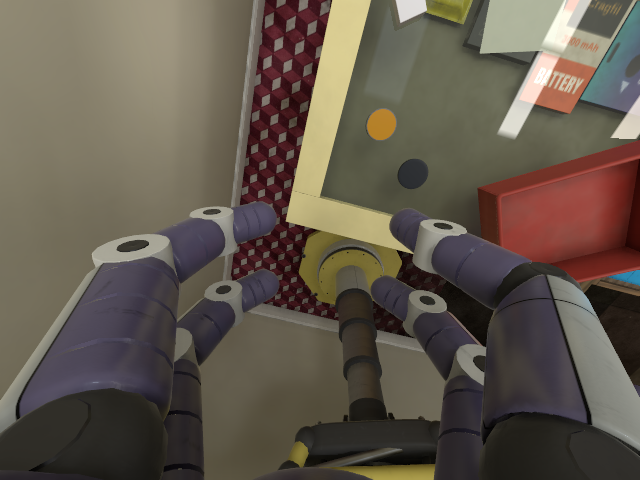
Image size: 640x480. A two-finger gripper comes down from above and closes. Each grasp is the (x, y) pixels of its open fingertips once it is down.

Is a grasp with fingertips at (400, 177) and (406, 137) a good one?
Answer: No

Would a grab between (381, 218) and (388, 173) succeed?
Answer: No

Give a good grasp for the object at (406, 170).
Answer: [[396, 188], [420, 153]]

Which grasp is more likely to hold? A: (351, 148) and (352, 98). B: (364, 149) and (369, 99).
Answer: B

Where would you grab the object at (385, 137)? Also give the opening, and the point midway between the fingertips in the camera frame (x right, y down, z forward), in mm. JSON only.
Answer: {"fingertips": [[376, 146], [378, 102]], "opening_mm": 65, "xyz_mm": [94, -188, 408]}

